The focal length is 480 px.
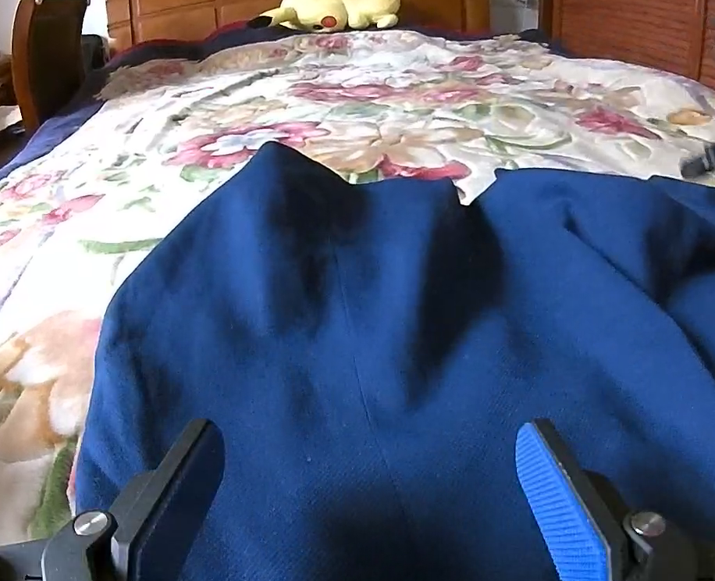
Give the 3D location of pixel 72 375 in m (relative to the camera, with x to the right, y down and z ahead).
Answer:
(-0.152, 0.044, 0.222)

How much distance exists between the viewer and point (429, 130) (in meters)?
0.55

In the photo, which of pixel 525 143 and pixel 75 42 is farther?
pixel 75 42

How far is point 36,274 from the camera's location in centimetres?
31.9

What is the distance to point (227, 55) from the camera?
3.898 feet

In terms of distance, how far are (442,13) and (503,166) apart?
141.2 cm

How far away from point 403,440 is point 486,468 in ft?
0.09

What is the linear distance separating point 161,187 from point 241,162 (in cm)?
8.9

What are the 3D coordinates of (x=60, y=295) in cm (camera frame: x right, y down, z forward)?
(-20.5, 0.2, 28.9)

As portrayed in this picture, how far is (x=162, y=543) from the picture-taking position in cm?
7.1

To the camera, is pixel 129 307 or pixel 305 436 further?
pixel 129 307

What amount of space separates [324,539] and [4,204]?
0.59m

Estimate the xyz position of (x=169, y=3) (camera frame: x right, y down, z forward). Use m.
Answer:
(-0.630, -0.962, 1.322)

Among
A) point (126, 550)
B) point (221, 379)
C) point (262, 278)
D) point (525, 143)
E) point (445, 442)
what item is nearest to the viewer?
point (126, 550)

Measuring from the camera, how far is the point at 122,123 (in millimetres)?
748

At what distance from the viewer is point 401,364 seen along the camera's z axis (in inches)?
6.94

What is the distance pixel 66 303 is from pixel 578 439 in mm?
304

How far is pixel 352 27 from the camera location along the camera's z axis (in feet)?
4.35

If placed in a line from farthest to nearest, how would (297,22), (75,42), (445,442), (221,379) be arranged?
(297,22)
(75,42)
(221,379)
(445,442)

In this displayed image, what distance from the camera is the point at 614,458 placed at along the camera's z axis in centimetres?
13.7

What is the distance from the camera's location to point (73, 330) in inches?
10.02

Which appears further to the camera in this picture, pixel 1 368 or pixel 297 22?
pixel 297 22

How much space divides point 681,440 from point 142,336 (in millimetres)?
210
